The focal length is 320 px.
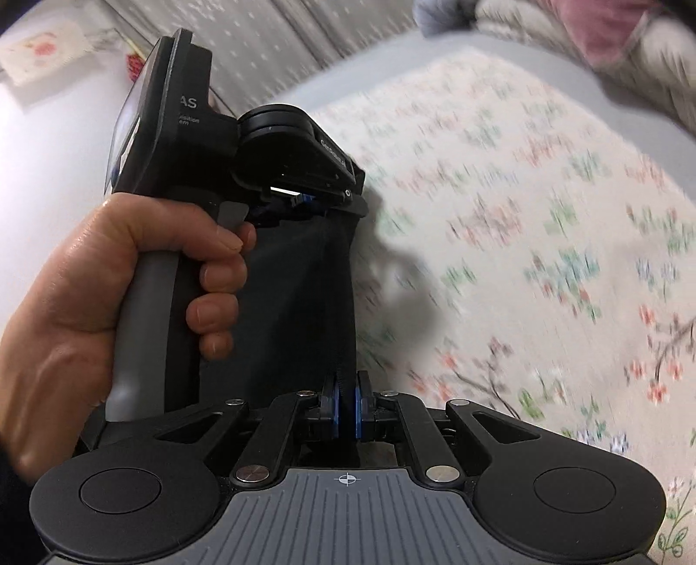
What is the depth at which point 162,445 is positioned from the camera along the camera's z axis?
0.060 meters

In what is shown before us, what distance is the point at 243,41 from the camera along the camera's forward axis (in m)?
1.629

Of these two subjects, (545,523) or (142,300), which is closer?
(545,523)

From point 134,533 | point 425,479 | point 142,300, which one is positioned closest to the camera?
point 134,533

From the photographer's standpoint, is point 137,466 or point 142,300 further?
point 142,300

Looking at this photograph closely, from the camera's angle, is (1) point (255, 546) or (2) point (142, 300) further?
(2) point (142, 300)

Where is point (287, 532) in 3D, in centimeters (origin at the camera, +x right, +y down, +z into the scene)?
(-1.0, 3.6, 4.1)

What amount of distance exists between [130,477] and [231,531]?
0.026 metres

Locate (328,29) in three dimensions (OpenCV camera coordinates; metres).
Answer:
(-0.146, -1.796, 1.570)

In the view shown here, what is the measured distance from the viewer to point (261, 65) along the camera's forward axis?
1774 millimetres

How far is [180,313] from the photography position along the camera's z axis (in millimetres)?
123

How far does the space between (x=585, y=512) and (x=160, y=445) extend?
8.9cm

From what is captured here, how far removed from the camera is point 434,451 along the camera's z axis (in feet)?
0.210

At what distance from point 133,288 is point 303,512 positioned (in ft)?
0.361

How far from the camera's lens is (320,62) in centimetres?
173.9

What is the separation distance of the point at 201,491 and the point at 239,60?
255.9 cm

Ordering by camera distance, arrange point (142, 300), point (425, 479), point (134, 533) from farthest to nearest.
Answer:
point (142, 300), point (425, 479), point (134, 533)

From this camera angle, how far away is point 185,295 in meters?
0.125

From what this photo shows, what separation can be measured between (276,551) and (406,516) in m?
0.022

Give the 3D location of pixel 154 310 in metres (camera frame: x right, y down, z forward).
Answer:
(-0.078, 0.003, 0.112)

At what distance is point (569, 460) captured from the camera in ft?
0.175

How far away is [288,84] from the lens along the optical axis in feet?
6.153

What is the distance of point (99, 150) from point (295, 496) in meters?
2.454
